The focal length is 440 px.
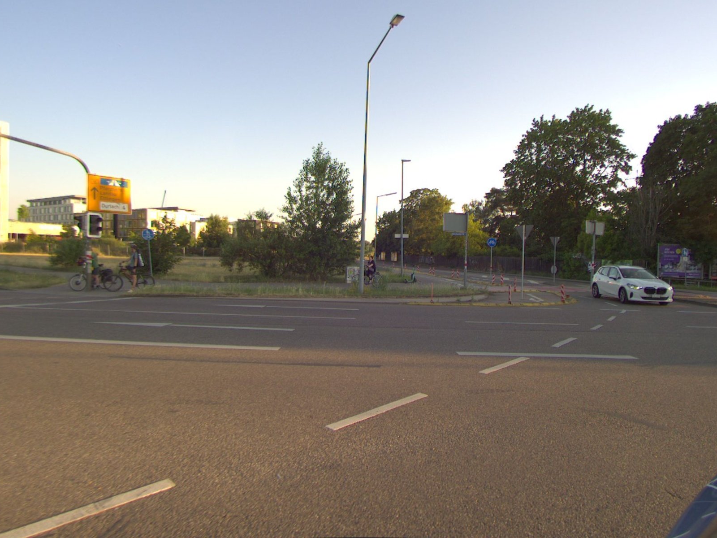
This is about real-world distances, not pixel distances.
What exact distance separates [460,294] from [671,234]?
28.0 m

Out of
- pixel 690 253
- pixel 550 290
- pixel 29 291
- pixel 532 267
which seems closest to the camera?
pixel 29 291

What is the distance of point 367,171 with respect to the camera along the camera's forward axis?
18.7 meters

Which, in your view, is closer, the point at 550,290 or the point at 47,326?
the point at 47,326

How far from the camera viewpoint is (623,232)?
41.3 metres

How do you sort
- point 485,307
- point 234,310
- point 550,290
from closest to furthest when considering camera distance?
point 234,310
point 485,307
point 550,290

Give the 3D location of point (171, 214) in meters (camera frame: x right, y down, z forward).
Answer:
(-11.22, -3.11, 26.80)

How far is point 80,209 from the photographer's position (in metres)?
18.2

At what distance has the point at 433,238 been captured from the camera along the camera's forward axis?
255ft

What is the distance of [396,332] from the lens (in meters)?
9.30

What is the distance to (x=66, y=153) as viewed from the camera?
17576mm

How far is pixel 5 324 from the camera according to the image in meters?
9.35

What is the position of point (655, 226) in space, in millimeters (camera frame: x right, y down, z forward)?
(26412, -3626, 39309)

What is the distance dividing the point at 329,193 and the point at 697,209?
104 ft

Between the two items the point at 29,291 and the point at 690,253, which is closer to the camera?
the point at 29,291

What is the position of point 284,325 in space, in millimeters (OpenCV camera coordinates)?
(-1661, 1218, 10065)

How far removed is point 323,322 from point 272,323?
1.18 meters

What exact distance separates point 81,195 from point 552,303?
19122 mm

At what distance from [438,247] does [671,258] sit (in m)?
37.2

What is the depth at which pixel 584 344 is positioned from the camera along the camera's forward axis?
8.31 m

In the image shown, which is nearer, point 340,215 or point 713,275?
point 340,215

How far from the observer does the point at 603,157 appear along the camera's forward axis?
5261 cm

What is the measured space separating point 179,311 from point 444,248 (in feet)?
197
